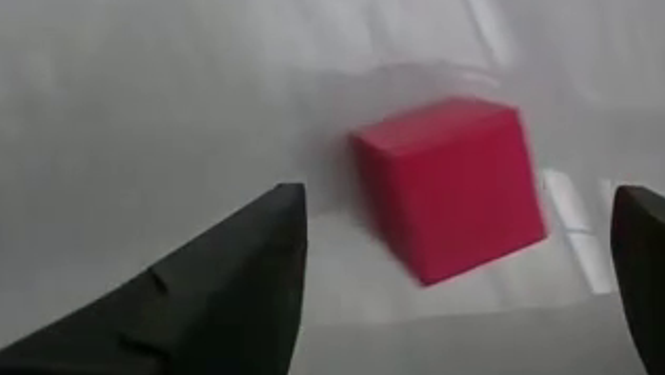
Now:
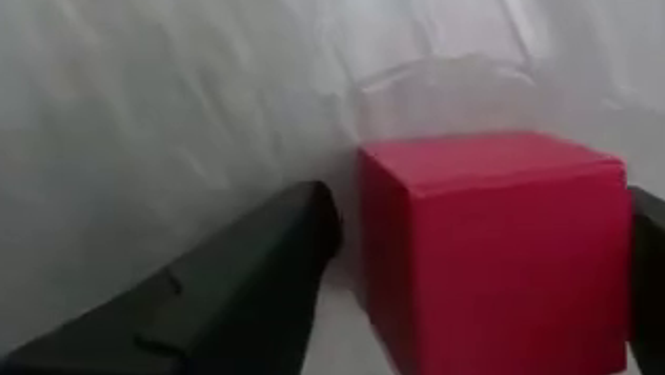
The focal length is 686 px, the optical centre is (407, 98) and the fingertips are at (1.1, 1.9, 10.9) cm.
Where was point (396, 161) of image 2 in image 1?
[377, 137]
